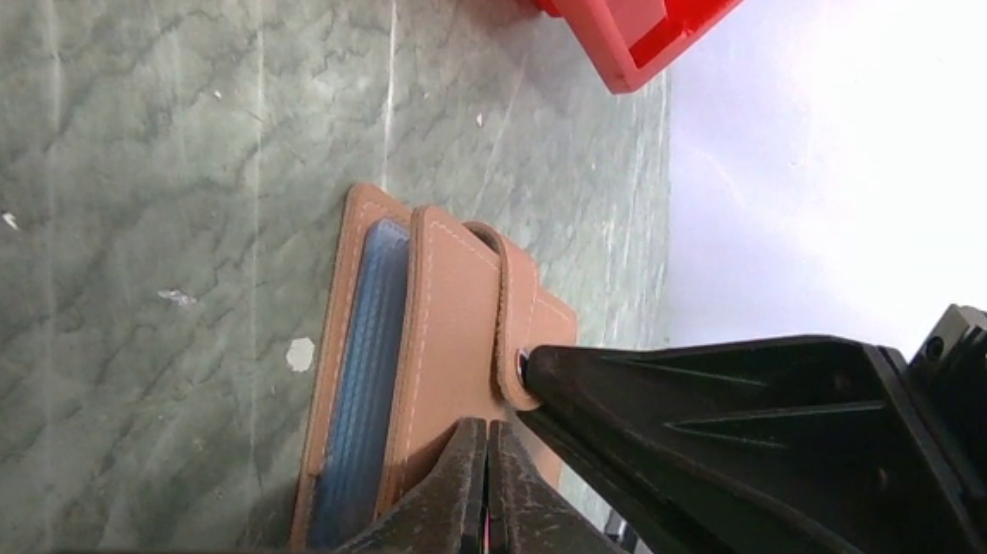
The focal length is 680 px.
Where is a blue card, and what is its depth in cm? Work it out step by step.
Pixel: (361, 371)
Edges: (340, 381), (392, 392)
Size in the image = sqrt((392 - 340)**2 + (392 - 381)**2) = 53 px
Actual size ~ 1.0 cm
Distance = focal length * actual size / size in the image = 680 * 1.0 / 53 = 12.8 cm
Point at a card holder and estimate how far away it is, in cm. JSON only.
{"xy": [446, 346], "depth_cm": 13.6}
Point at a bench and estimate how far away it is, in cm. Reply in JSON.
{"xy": [135, 190], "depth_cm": 8.8}
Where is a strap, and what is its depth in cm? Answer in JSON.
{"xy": [518, 318], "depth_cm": 16.6}
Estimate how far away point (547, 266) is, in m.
0.26
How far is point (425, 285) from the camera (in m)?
0.12
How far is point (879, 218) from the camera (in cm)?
55.2
